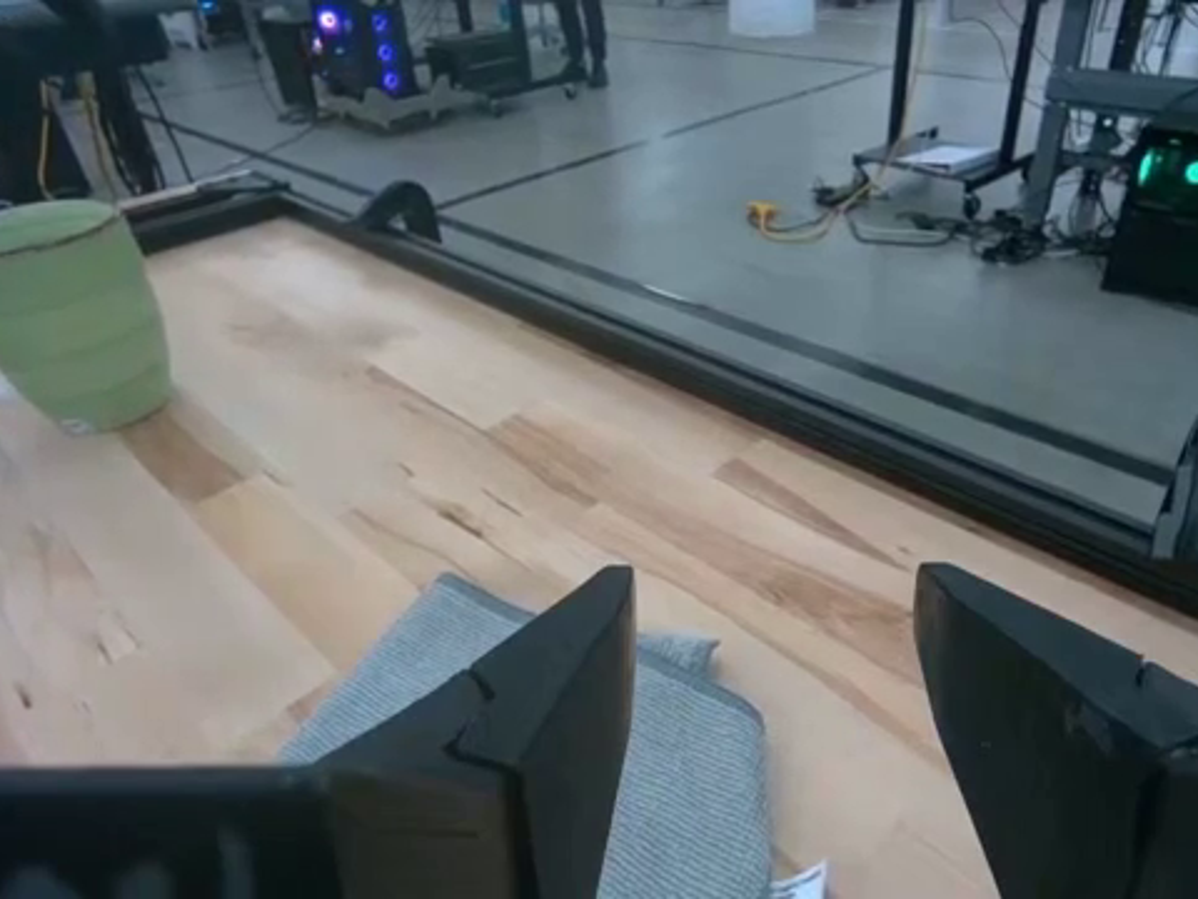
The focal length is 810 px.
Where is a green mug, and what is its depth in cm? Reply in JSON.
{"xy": [38, 288], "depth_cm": 38.5}
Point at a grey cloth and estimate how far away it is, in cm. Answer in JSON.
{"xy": [687, 840], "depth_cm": 22.8}
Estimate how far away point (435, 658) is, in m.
0.28
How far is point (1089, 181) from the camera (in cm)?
273.4
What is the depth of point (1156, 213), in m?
2.31
